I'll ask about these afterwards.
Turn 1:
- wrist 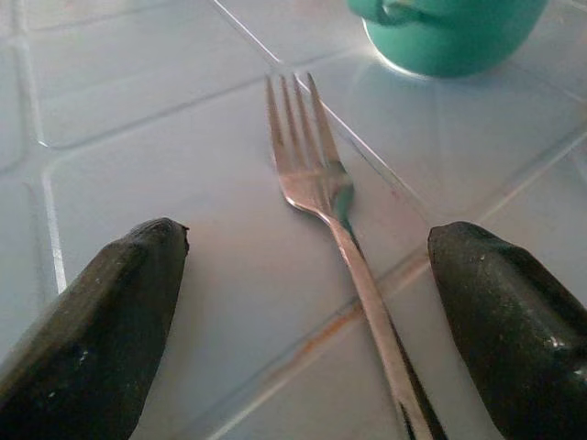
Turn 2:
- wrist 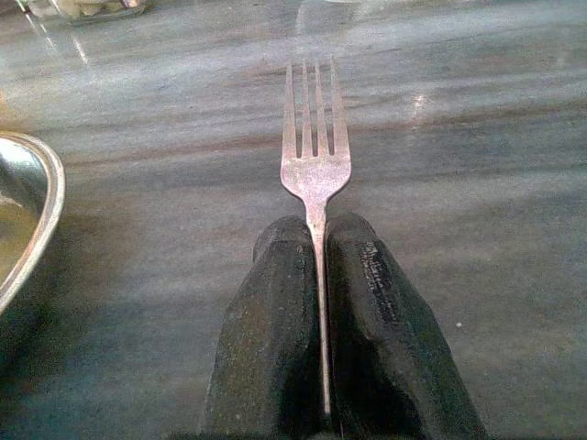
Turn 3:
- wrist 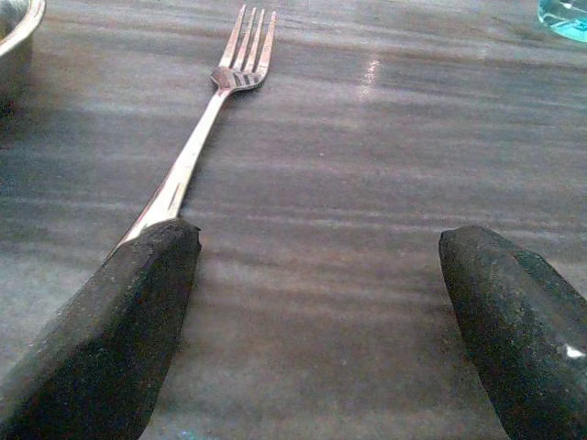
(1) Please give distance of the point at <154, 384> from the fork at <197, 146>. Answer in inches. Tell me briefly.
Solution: That's roughly 3.0 in.
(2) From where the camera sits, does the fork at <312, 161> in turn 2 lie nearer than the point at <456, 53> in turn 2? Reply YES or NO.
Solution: YES.
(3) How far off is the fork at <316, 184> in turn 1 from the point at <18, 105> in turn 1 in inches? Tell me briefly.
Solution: ~5.2 in
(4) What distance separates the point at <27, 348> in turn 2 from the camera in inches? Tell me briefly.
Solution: Looks like 4.1 in.
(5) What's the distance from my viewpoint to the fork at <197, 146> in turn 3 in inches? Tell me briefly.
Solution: About 4.8 in from the camera.
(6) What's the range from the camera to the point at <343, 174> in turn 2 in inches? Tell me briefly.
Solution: 5.0 in or so.
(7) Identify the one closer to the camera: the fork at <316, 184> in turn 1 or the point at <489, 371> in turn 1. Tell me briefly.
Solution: It's the point at <489, 371> in turn 1.
